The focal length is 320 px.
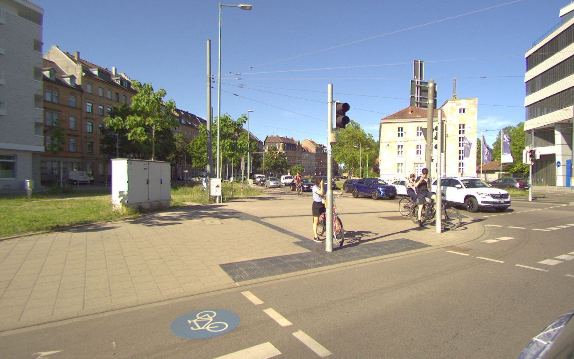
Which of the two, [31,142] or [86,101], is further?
[86,101]

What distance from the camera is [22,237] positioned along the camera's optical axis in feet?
22.9

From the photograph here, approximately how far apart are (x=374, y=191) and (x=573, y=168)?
34509 mm

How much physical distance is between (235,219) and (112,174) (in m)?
4.66

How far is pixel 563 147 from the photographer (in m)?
42.4

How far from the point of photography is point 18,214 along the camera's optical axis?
10625 millimetres

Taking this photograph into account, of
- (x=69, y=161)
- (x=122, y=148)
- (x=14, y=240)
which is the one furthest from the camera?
(x=69, y=161)

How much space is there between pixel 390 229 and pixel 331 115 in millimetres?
4295

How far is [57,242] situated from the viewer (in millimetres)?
6639

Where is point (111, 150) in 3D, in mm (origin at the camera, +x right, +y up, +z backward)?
(-27204, 4333, -49388)

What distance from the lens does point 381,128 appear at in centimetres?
7644

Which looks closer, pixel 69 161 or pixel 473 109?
pixel 69 161

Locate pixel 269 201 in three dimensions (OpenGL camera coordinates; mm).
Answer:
(-957, -1163, -17739)

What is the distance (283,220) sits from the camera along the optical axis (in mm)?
10269

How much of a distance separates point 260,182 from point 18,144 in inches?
1323

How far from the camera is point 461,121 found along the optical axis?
59927 mm

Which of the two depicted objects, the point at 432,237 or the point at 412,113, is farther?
the point at 412,113

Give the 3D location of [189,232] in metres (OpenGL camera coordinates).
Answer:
(-2.48, -1.29, -8.06)

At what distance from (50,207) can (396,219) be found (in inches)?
537

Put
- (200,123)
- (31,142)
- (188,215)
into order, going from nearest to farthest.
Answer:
(188,215) < (200,123) < (31,142)

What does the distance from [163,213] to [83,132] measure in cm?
5545

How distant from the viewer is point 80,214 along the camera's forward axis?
1057 centimetres

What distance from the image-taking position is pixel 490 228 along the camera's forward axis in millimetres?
10077
